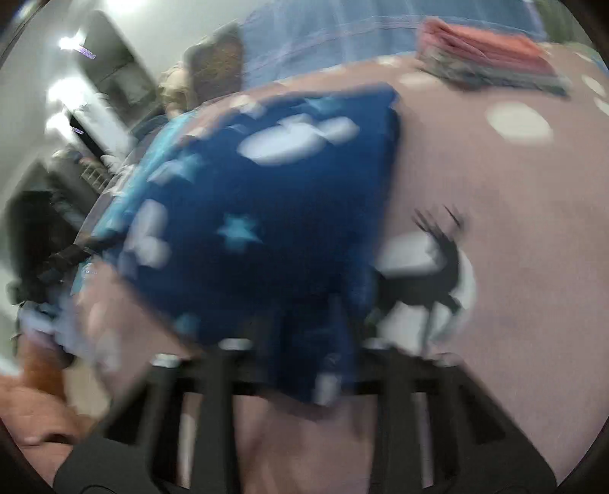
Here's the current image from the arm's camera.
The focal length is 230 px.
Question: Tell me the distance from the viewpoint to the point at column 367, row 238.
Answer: ~4.9 inches

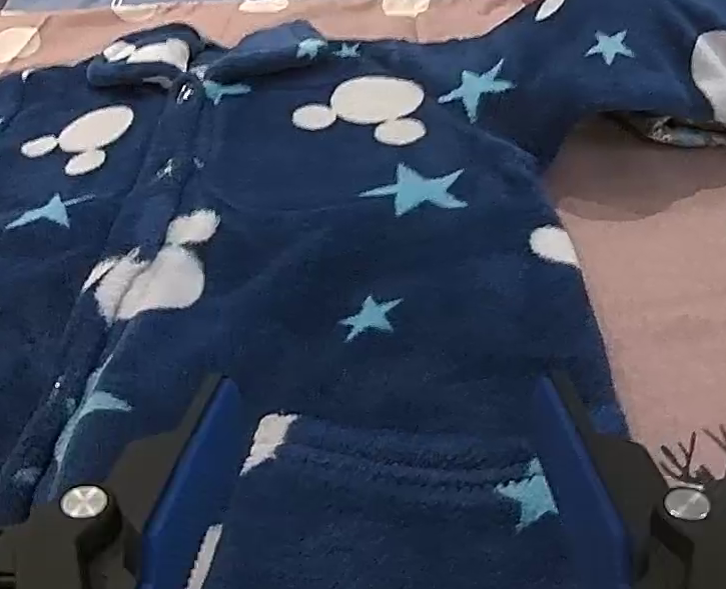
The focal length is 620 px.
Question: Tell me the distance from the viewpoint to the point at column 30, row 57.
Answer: ~25.5 inches

